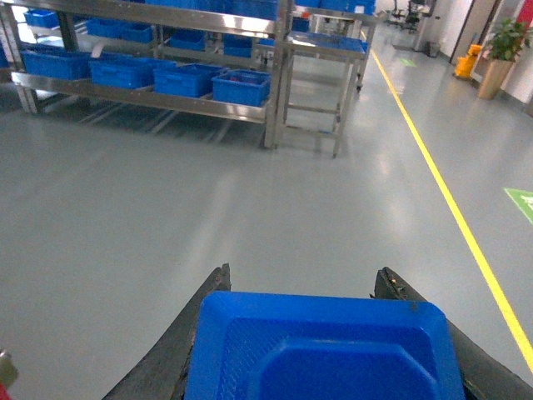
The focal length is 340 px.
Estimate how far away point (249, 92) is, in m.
2.292
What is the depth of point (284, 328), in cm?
6.1
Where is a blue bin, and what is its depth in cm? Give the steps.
Location: (265, 346)
Opposite edges: (194, 345), (452, 345)
Span in the image = 452 - 194 = 258 px
True span ≈ 4.9 cm
Depth = focal length * true span / span in the image = 340 * 4.9 / 258 = 6.5 cm
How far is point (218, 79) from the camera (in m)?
2.281
